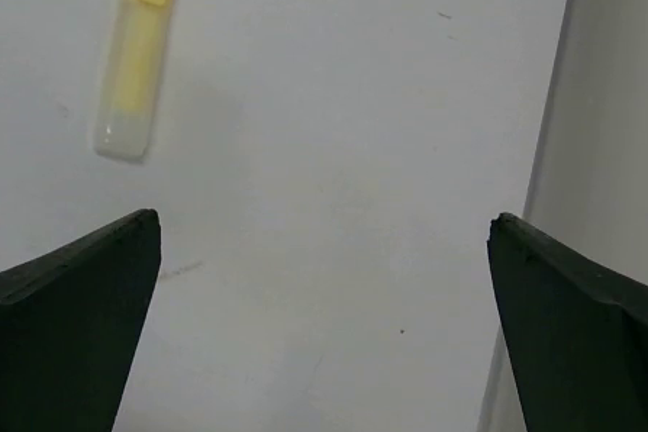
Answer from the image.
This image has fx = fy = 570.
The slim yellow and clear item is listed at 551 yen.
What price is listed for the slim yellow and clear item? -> It is listed at 551 yen.
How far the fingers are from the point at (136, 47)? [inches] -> Around 6.5in.
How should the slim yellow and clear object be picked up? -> Gently, across its narrow sides.
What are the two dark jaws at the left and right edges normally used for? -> They are used to grip and pick up objects.
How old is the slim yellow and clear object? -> Can't tell from the photo.
